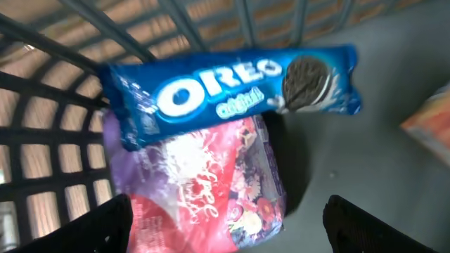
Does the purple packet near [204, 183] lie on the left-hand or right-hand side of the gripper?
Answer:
left
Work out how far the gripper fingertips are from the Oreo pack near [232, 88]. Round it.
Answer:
~8 cm
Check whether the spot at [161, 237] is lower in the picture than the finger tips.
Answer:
yes
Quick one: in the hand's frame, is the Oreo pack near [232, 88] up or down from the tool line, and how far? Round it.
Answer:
up: 3 cm
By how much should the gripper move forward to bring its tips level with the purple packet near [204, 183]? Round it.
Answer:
~6 cm
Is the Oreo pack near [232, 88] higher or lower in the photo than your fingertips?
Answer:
higher
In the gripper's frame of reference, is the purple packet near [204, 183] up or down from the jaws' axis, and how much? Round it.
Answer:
down: 3 cm
